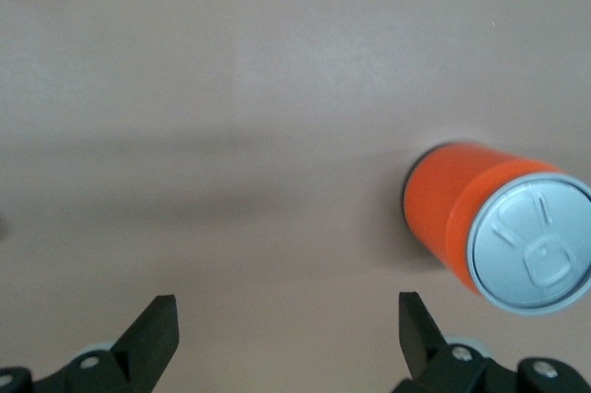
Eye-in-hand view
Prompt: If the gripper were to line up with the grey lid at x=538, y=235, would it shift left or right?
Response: Right

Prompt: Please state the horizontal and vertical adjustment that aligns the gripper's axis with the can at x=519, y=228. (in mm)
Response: 238 mm right; 41 mm down

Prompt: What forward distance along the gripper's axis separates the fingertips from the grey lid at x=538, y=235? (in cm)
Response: 23.9 cm

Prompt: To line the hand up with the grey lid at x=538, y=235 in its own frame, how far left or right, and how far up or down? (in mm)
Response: 261 mm right; 49 mm down

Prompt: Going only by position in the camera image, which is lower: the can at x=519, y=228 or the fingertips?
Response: The fingertips

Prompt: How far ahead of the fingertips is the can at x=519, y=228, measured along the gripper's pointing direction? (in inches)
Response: 9.4 in

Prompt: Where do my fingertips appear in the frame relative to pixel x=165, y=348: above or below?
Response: Above

